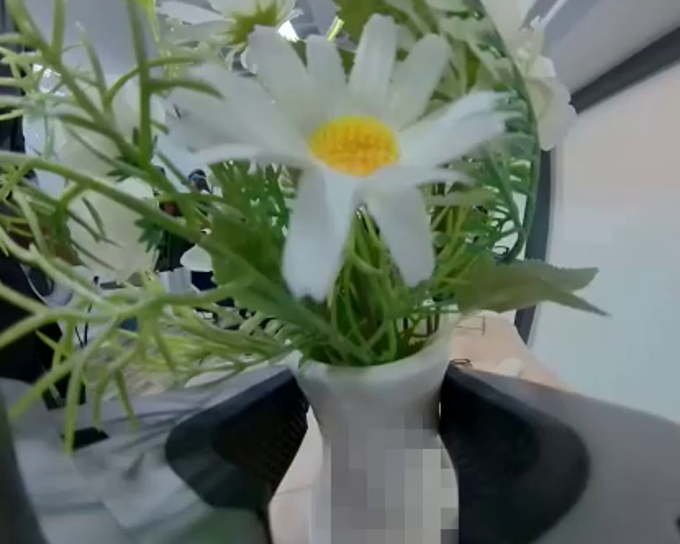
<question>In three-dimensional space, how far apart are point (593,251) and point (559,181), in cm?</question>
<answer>~43 centimetres</answer>
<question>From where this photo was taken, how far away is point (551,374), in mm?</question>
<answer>~538 millimetres</answer>
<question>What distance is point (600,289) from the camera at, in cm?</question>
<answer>~65 centimetres</answer>
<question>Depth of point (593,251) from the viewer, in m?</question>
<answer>~0.69 metres</answer>
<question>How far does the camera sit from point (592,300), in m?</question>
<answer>~0.69 metres</answer>
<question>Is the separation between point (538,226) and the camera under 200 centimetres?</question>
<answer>Yep</answer>
